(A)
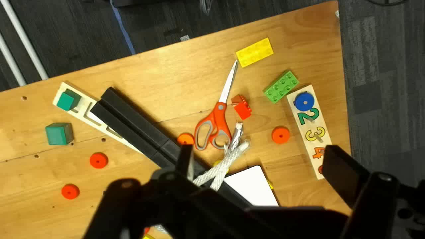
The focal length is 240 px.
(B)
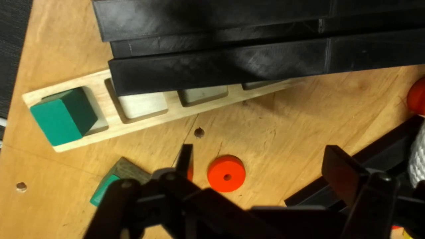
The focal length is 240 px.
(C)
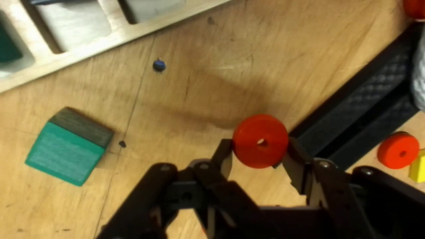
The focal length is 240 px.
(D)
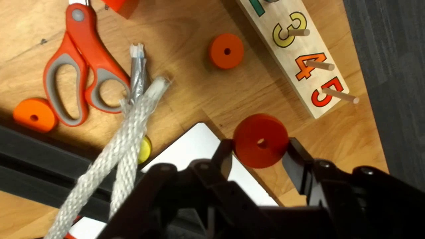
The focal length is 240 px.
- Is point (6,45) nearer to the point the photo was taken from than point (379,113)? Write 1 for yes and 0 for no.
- 1
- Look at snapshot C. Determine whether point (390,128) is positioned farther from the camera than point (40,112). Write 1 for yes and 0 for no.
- 1
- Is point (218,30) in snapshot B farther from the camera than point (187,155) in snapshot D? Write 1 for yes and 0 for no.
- 0
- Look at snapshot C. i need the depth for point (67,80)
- About 6.8 inches
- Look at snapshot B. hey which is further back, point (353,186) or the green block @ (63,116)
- The green block @ (63,116)
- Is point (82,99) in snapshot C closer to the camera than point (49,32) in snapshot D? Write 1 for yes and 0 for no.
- 1
